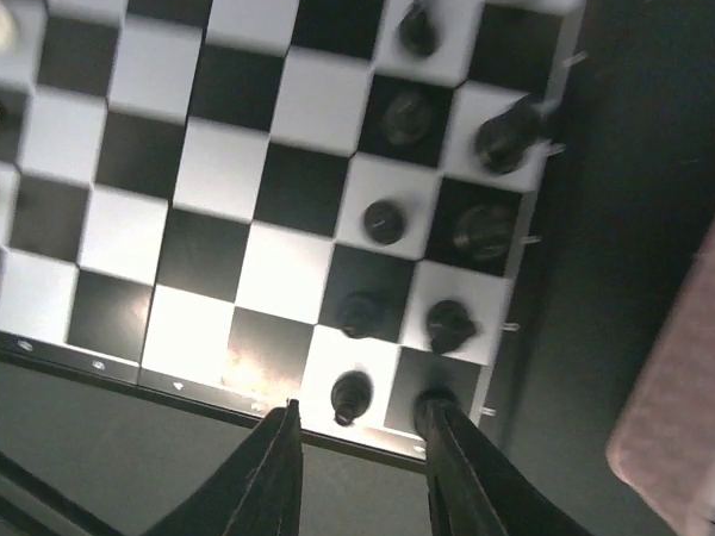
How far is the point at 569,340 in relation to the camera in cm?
18.0

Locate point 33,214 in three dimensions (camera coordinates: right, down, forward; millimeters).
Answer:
(-126, -21, 179)

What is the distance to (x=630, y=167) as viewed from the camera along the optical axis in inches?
6.89

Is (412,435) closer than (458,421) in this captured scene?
No

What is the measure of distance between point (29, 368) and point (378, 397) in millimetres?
140

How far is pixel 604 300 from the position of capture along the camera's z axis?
0.584 ft

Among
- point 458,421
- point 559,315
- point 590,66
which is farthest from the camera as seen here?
point 559,315

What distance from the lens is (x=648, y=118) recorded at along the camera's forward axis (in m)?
0.17

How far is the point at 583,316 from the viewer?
179 millimetres

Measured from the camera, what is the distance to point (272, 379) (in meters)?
0.17

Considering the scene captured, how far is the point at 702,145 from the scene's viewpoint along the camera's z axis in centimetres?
17.3

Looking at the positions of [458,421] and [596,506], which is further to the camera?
[596,506]

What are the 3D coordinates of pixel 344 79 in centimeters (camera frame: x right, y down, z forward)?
(-0.4, -6.7, 16.6)

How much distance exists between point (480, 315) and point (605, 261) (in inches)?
2.18

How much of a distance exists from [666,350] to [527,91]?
10.8cm

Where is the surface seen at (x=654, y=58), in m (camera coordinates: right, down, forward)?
(0.110, -0.078, 0.173)

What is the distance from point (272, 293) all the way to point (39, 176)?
4.03 inches

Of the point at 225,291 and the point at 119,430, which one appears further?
the point at 119,430

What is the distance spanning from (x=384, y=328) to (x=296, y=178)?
0.207 ft

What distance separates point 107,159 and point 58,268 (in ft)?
0.15

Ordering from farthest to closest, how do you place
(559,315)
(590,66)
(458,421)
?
(559,315) → (590,66) → (458,421)

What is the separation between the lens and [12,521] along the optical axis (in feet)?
0.66

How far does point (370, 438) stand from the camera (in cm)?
17.2
